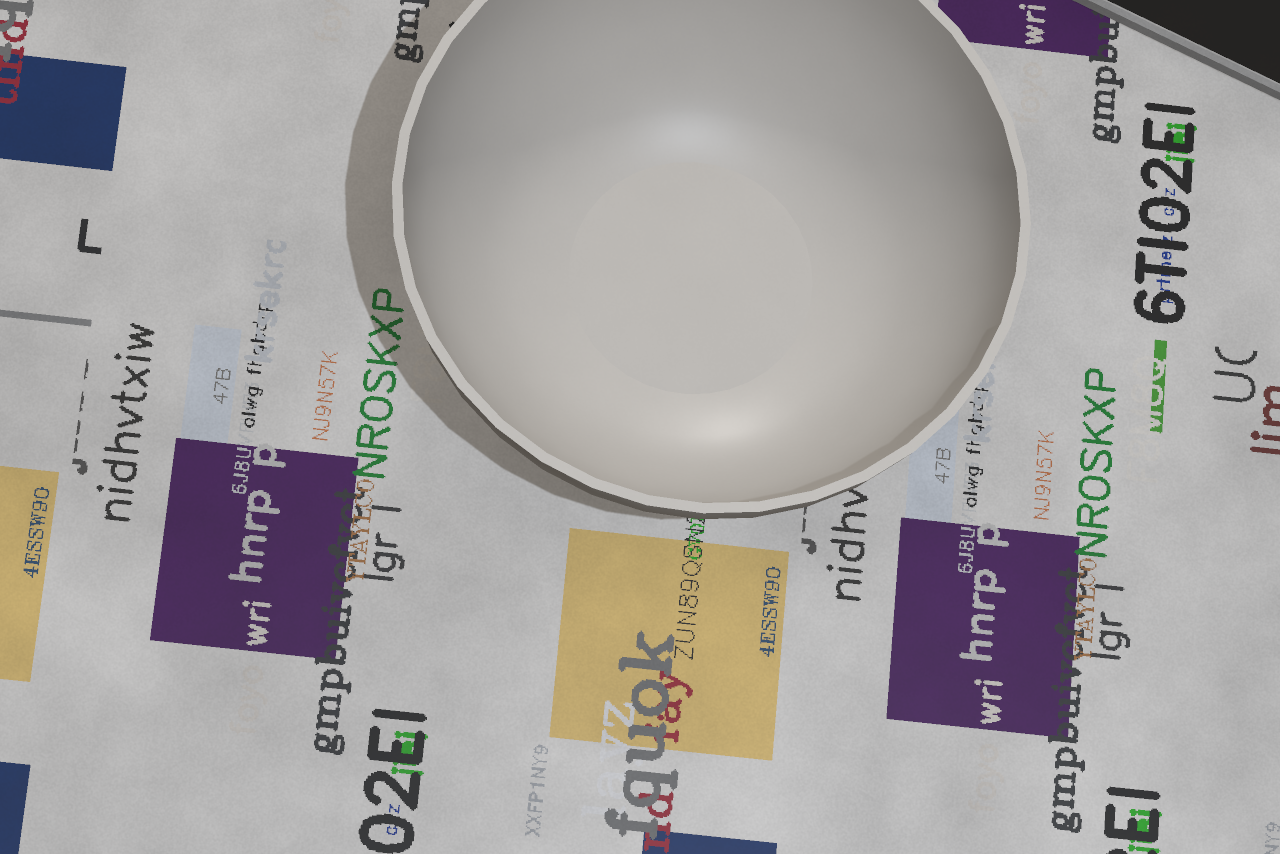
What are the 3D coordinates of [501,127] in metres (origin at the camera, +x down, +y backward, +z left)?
(-0.090, -1.165, 0.041)

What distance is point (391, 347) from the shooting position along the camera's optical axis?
1168 mm

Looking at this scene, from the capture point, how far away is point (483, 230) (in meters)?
1.16

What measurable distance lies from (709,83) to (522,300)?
0.293 feet

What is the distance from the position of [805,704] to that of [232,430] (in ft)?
0.62

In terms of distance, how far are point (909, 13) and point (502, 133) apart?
0.13 meters

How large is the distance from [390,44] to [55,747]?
240 millimetres

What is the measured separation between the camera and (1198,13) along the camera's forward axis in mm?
1213

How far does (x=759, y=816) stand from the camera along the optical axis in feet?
3.73

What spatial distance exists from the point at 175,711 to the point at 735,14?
0.27 metres

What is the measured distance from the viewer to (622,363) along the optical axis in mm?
1169

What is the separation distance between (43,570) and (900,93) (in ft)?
0.95

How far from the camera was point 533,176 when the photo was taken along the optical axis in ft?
3.86

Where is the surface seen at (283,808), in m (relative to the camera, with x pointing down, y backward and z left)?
(0.110, -1.126, 0.103)

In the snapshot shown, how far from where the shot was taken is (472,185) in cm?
115.9

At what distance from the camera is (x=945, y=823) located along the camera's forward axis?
1.14m

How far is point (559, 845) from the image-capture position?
113.0cm

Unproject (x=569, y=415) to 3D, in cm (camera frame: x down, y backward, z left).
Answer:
(-0.3, -115.1, 2.1)
